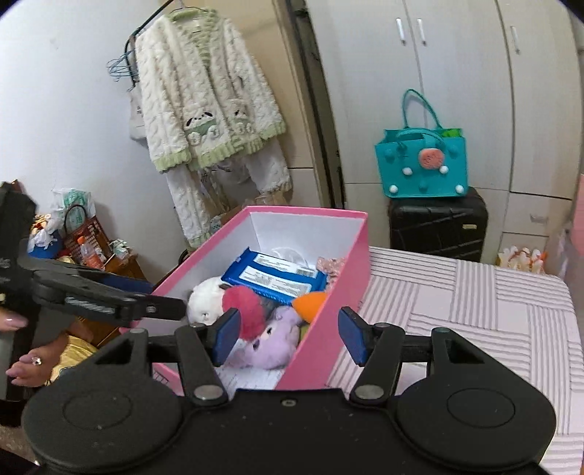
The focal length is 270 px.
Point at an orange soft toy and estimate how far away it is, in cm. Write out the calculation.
Location: (307, 306)
Edges: (300, 315), (313, 291)
Size in the image = sqrt((313 - 300)**2 + (315 - 291)**2) = 27 px
True size ~ 3.1 cm
Depth = focal length * true size / size in the image = 270 * 3.1 / 27 = 31.0 cm
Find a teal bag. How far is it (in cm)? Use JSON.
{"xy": [420, 162], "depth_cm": 72.7}
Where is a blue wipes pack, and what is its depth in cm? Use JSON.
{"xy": [276, 279], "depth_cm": 36.1}
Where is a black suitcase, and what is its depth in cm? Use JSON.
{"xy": [437, 226], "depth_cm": 79.9}
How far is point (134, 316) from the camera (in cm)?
16.8
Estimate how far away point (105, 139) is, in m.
1.097
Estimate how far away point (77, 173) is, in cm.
101.5
